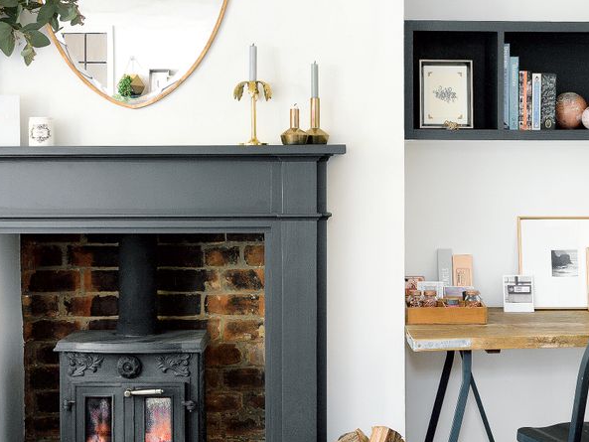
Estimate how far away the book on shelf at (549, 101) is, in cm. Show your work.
Edges: (548, 73), (548, 130)
Actual span ≈ 20.6 cm
Apparent span = 130 - 73 = 57 px
Focal length ≈ 890 px
Depth = focal length × actual span / apparent span = 890 × 20.6 / 57 = 321.6 cm
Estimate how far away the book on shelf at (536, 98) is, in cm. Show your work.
Edges: (536, 73), (535, 130)
Actual span ≈ 20.7 cm
Apparent span = √((536 - 535)² + (130 - 73)²) = 57 px
Depth = focal length × actual span / apparent span = 890 × 20.7 / 57 = 323.2 cm
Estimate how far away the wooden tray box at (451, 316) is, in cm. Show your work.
Edges: (405, 315), (488, 315)
Actual span ≈ 28.6 cm
Apparent span = 488 - 405 = 83 px
Depth = focal length × actual span / apparent span = 890 × 28.6 / 83 = 306.7 cm
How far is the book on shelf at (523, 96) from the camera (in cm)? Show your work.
Edges: (525, 70), (523, 130)
Actual span ≈ 21.7 cm
Apparent span = √((525 - 523)² + (130 - 70)²) = 60 px
Depth = focal length × actual span / apparent span = 890 × 21.7 / 60 = 321.9 cm
